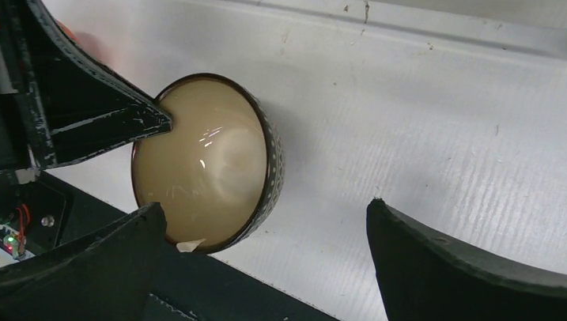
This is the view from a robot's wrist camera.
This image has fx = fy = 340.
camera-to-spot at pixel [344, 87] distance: 0.272 m
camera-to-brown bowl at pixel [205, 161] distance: 0.283 m
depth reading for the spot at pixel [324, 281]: 0.270 m
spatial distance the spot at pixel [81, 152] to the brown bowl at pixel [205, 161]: 0.101 m
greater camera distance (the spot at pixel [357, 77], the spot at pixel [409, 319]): The spot at pixel [357, 77]
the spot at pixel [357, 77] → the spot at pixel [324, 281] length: 0.164 m
